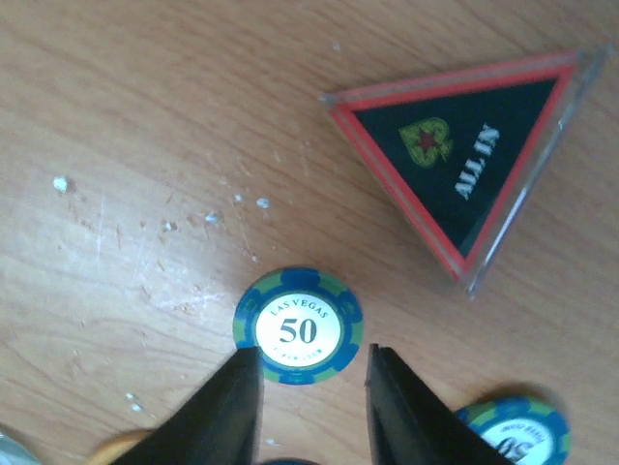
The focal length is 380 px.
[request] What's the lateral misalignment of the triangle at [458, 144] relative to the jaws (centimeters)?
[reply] right: 3.7 cm
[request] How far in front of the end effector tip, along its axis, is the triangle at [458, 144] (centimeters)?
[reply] 2.8 cm
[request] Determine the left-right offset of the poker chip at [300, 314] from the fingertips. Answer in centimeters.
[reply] left: 0.4 cm
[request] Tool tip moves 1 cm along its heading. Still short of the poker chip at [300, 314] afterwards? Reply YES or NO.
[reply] YES
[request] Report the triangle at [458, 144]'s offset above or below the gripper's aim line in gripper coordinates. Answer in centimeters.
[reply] up: 5.0 cm
